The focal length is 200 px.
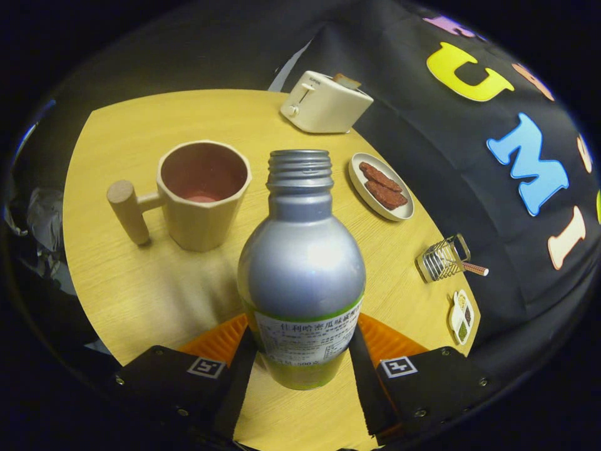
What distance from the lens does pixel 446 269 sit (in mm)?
347

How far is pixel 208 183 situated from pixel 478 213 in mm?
759

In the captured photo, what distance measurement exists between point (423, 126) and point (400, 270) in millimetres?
580

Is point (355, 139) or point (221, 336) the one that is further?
point (355, 139)

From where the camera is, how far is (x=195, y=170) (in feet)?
0.703

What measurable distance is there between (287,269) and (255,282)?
16 millimetres

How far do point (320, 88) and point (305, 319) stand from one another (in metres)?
0.508

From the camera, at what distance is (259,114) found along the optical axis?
1.498ft

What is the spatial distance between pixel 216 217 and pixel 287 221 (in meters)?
0.113

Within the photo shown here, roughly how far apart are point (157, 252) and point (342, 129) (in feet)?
1.917

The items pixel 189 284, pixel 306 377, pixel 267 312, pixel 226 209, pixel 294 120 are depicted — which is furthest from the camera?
pixel 294 120

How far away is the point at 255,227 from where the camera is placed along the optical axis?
0.898 ft

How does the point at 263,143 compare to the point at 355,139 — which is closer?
the point at 263,143

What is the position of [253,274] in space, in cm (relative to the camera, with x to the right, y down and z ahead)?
(-1.9, 2.2, 8.0)

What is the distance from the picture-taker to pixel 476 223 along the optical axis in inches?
20.13

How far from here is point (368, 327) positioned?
10.9 cm

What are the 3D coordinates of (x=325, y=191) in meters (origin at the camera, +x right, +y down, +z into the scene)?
(0.010, -0.016, 0.083)

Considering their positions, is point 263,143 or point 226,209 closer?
point 226,209

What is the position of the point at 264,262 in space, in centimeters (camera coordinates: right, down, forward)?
(-1.4, 1.6, 7.8)

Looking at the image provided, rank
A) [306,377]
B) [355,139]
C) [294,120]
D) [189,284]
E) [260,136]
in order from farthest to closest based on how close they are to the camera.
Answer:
1. [355,139]
2. [294,120]
3. [260,136]
4. [189,284]
5. [306,377]

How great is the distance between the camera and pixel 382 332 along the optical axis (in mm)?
101

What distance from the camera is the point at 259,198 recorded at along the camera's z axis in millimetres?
306

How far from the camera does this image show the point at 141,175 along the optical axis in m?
0.251
